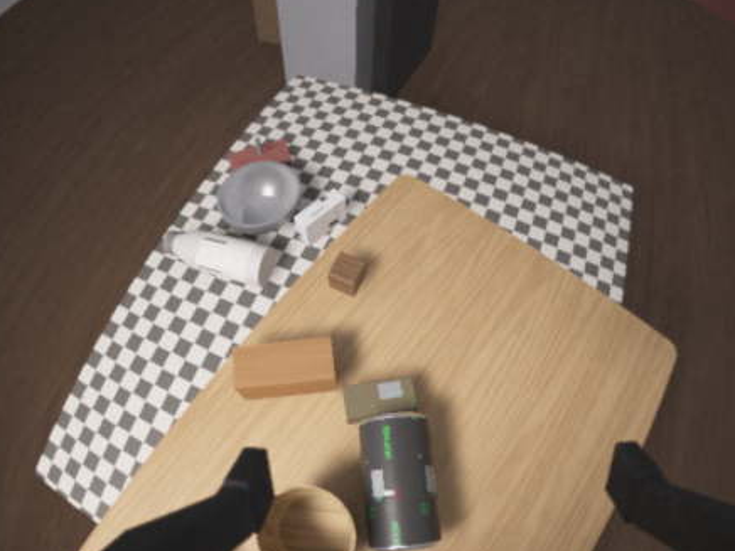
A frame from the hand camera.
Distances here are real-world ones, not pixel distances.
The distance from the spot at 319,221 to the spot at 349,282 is 3.4 in.
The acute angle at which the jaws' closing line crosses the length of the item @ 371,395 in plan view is 11°.
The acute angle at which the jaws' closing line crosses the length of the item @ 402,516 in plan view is 84°.
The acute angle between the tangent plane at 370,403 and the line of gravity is 90°.
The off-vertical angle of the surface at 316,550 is 90°.
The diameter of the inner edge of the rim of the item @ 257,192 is 3.8 in.
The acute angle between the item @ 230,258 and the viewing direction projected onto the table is 73°.
